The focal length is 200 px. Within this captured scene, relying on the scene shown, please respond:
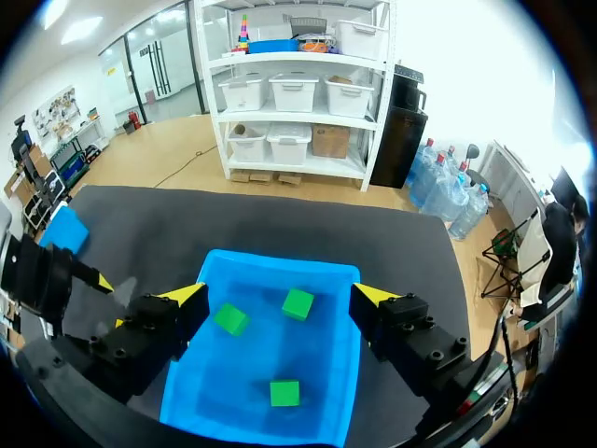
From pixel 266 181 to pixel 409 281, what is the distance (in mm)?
1403

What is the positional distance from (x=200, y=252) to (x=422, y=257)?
37.4 cm

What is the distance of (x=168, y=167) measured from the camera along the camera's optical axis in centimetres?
179.9

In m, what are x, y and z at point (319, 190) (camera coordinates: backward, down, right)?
(-1.458, -0.203, 0.243)

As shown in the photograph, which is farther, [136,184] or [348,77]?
[136,184]

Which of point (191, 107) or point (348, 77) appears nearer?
point (348, 77)

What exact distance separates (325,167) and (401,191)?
67.6 centimetres

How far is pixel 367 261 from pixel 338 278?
0.326 ft

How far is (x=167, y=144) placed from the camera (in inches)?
86.05

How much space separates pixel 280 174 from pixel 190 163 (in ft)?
3.289

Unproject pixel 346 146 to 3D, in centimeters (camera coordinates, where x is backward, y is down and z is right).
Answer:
(-135.1, -53.3, 44.1)

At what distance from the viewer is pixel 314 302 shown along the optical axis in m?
0.238

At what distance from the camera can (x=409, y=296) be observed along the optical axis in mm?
75

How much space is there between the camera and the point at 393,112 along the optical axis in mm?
1011

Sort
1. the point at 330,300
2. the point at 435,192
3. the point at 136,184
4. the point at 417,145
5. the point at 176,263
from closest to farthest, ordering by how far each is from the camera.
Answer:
the point at 330,300 < the point at 176,263 < the point at 435,192 < the point at 417,145 < the point at 136,184

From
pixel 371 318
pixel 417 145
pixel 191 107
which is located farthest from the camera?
pixel 191 107

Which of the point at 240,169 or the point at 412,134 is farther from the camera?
the point at 240,169

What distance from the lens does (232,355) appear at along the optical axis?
0.192 metres

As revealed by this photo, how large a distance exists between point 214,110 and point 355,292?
1408 mm

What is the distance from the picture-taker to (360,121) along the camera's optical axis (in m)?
1.052

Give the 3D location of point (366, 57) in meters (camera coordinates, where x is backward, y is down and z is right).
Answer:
(-0.768, -0.907, 0.446)

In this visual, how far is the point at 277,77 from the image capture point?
3.389ft

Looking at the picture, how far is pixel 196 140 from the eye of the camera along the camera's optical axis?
214.0cm
